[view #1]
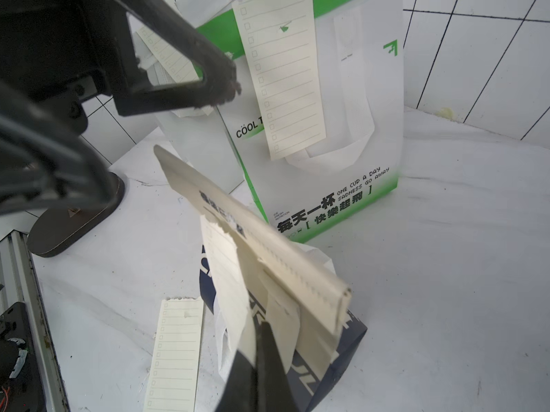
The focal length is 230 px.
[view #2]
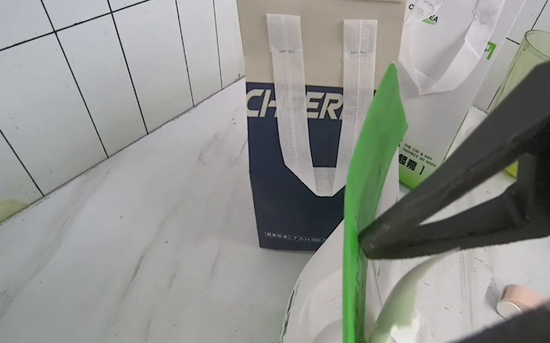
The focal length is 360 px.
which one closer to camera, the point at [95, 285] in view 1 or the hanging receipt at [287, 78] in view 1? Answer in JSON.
{"estimate": "hanging receipt at [287, 78] in view 1"}
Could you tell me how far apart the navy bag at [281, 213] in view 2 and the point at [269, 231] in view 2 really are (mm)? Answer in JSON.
{"estimate_mm": 30}
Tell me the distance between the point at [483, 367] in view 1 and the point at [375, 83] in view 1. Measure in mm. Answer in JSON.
{"estimate_mm": 297}
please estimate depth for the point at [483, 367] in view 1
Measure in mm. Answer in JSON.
{"estimate_mm": 257}
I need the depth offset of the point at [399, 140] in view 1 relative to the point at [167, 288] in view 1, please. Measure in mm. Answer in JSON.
{"estimate_mm": -47}
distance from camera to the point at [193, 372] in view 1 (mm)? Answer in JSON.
{"estimate_mm": 291}
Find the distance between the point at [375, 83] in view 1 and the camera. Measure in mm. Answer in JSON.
{"estimate_mm": 255}
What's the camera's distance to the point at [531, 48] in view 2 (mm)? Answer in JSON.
{"estimate_mm": 474}
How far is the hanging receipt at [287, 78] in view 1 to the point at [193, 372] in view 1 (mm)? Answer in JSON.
{"estimate_mm": 343}
